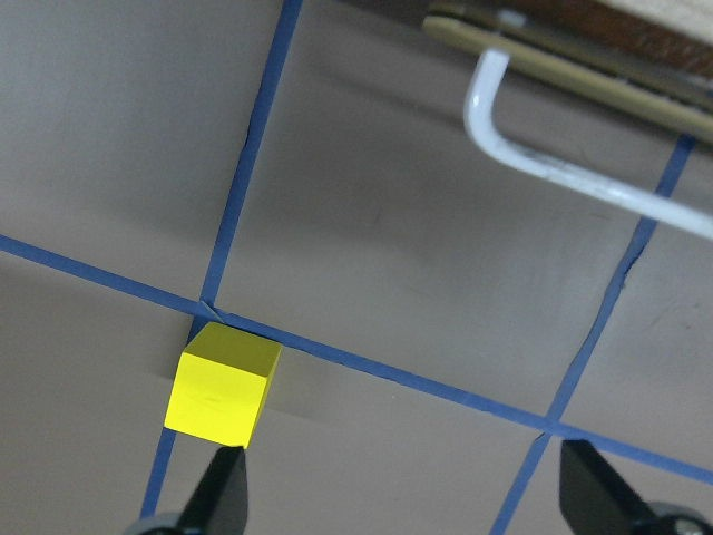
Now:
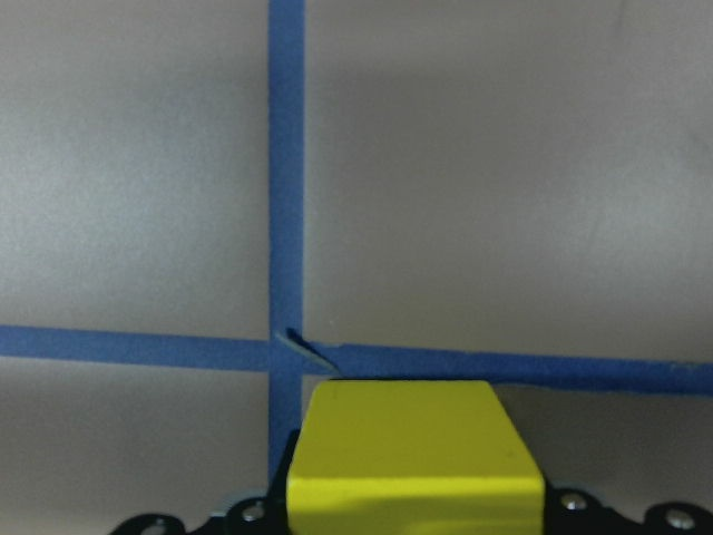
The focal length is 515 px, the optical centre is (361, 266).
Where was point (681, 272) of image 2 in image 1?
[397, 314]
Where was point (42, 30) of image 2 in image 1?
[125, 120]
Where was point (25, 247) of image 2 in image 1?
[88, 221]
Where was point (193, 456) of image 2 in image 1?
[150, 343]
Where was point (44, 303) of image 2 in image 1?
[91, 250]
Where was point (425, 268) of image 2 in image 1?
[285, 283]
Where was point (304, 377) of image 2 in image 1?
[215, 319]
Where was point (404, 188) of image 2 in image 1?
[284, 245]
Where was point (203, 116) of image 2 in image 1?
[196, 185]
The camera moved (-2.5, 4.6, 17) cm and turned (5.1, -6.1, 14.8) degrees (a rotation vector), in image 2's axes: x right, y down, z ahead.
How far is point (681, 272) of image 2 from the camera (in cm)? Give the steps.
Same point in image 1: (397, 314)
Lens distortion: small
With the camera's turn undone = (397, 314) rotated by (-5.1, 6.1, -14.8) degrees = (470, 343)
Shift in x = 470 - 681 = -211 px
Pixels from centre = 470 - 361 = 109 px
Depth = (focal length * move right - pixels from centre * move ahead) / shift = (515 * (-2.5) - 109 * 17) / (-211) = (-1287.5 - 1853) / (-211) = -3140.5 / (-211) = 14.9 cm
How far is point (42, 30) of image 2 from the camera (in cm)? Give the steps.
Same point in image 1: (125, 120)
Lens distortion: small
With the camera's turn undone = (125, 120) rotated by (-5.1, 6.1, -14.8) degrees = (169, 227)
Shift in y = 227 - 30 = 197 px
Pixels from centre = 227 - 266 = -39 px
Depth = (focal length * move down - pixels from centre * move ahead) / shift = (515 * 4.6 - (-39) * 17) / 197 = (2369 - (-663)) / 197 = 3032 / 197 = 15.4 cm
